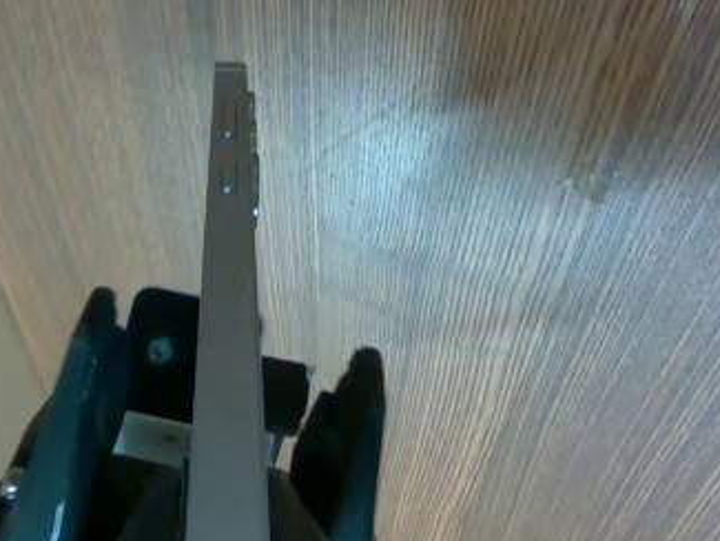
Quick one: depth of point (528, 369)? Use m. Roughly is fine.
0.34m
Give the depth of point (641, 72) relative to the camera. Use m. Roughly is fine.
0.23m
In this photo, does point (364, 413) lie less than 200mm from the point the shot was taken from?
Yep
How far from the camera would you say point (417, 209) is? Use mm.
306mm
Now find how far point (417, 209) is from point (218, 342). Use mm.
223mm
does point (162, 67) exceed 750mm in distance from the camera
Nope
